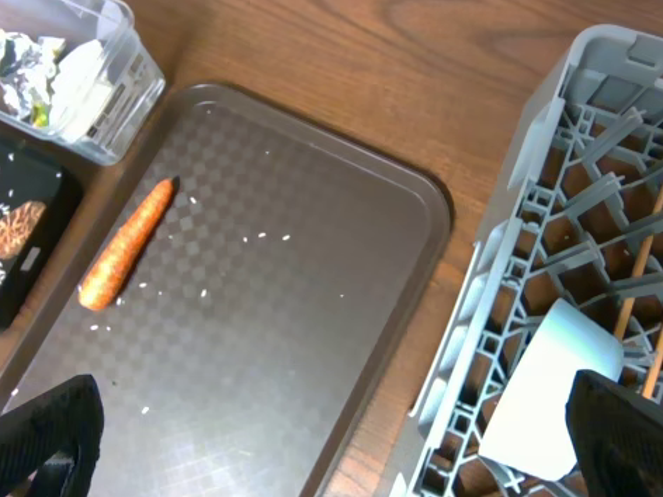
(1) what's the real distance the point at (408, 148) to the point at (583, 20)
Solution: approx. 21.5 cm
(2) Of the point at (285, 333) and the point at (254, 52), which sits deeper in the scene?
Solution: the point at (254, 52)
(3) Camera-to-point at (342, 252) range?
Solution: approx. 41.1 cm
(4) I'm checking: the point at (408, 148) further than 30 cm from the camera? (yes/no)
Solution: yes
